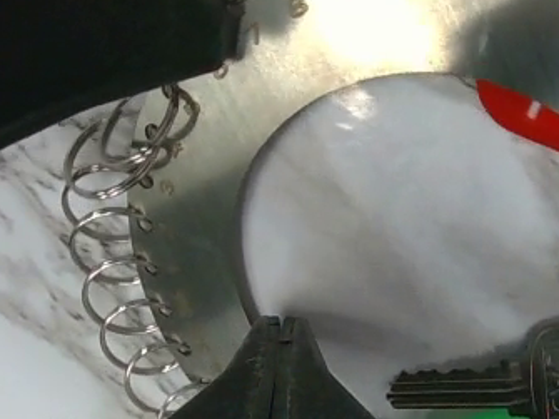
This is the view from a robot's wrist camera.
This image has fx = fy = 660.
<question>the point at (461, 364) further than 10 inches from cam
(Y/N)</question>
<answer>N</answer>
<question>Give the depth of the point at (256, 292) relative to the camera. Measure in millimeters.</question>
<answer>154 millimeters</answer>
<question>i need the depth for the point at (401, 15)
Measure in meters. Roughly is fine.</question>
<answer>0.12 meters</answer>
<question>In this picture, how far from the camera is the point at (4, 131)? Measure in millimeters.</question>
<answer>101 millimeters</answer>
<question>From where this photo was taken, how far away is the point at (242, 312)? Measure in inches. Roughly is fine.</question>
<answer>6 inches</answer>
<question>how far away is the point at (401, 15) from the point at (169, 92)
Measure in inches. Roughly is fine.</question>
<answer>2 inches</answer>
